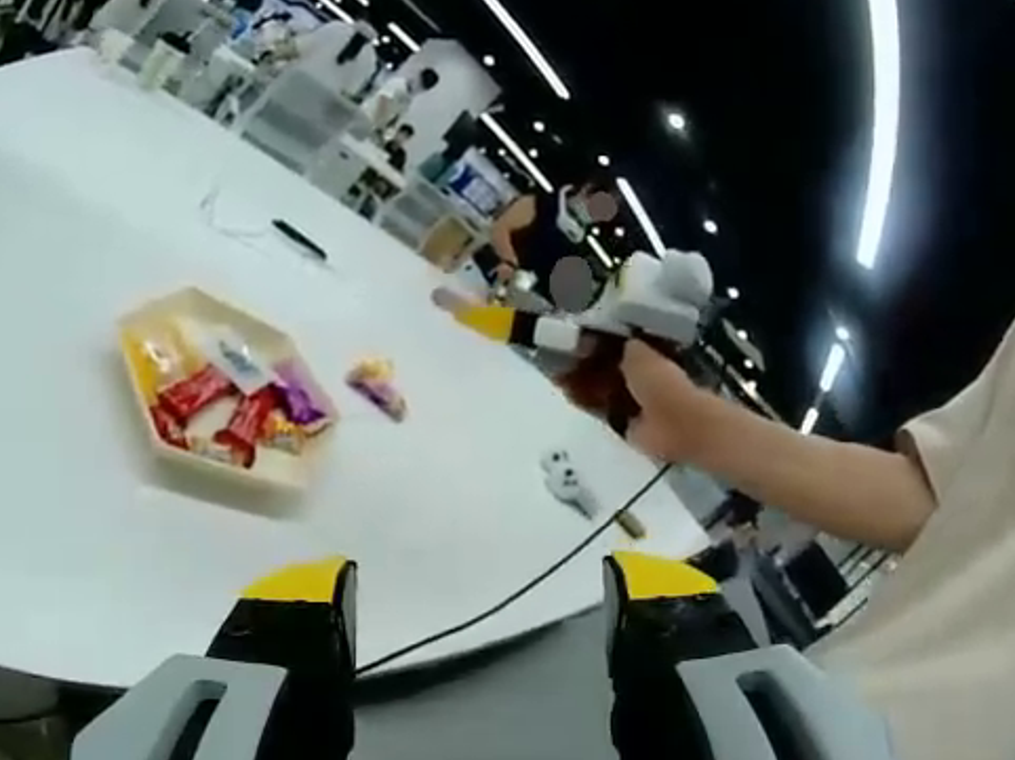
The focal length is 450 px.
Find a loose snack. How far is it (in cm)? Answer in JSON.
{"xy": [373, 388], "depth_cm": 53.2}
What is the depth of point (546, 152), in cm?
530.2
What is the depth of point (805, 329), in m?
3.898
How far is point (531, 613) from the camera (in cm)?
42.0
